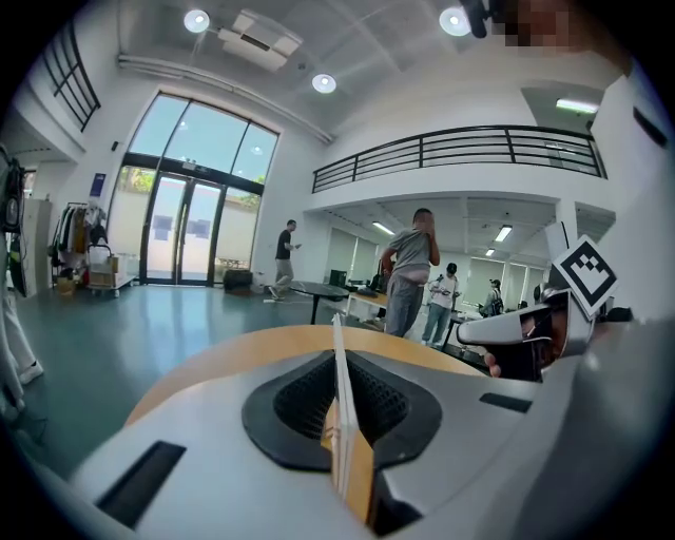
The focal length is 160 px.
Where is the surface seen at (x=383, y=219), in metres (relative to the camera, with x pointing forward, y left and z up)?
(4.192, -1.334, 1.589)

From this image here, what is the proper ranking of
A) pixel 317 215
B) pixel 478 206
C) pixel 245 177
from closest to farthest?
pixel 478 206 < pixel 245 177 < pixel 317 215

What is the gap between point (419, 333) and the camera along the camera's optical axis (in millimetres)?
3154

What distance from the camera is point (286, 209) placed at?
3741mm

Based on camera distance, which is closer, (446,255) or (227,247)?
(227,247)

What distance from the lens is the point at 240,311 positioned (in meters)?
2.333

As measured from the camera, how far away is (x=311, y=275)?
466.3cm

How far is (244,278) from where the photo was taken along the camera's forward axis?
124.17 inches

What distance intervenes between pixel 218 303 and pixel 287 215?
8.419 ft

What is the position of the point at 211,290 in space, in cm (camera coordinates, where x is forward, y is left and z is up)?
(283.3, 255.4, -27.5)

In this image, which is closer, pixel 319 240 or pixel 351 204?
pixel 351 204

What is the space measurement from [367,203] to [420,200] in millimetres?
1016

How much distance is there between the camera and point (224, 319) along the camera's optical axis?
6.434 ft

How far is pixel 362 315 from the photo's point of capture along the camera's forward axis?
368.2 centimetres

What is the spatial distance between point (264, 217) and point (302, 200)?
3.745 ft

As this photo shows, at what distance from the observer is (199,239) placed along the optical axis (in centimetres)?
272.1

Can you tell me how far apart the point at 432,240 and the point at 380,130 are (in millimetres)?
2966

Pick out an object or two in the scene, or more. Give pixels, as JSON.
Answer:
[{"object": "card", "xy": [342, 423]}]
